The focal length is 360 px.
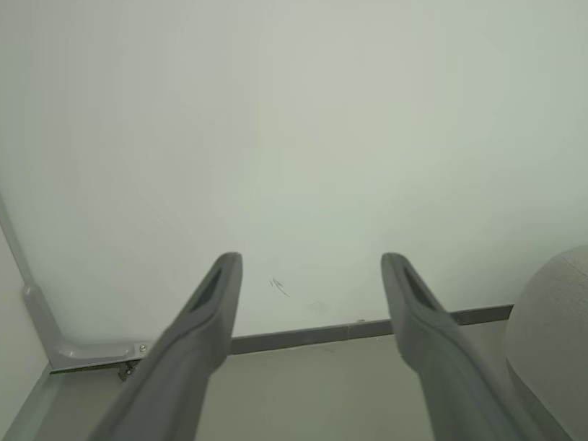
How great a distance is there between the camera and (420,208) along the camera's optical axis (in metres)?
0.756

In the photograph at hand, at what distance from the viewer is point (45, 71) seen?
1.920 feet

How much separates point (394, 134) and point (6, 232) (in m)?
0.747

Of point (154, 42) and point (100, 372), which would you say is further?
point (100, 372)

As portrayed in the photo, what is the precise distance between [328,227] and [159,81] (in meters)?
0.421

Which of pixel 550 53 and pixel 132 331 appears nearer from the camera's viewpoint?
pixel 550 53

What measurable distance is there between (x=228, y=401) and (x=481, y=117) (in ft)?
2.543

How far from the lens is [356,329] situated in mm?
868

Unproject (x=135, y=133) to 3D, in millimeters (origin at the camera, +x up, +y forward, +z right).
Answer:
(154, 639, -282)

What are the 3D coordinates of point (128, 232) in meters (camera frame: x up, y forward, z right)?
(-0.024, 0.711, -0.323)

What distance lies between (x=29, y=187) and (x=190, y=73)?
363 millimetres

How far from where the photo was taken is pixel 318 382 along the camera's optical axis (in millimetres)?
759

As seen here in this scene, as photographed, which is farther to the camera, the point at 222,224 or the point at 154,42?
the point at 222,224

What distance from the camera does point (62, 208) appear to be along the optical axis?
0.678 meters

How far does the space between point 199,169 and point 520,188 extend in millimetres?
696

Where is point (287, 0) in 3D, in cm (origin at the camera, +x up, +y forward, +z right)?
(36.5, 57.3, -1.1)

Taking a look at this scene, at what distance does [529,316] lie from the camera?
578 mm

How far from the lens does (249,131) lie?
0.655 meters

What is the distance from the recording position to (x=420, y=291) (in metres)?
0.081

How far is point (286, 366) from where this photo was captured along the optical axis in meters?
0.809

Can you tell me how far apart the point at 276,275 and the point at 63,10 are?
1.985 ft
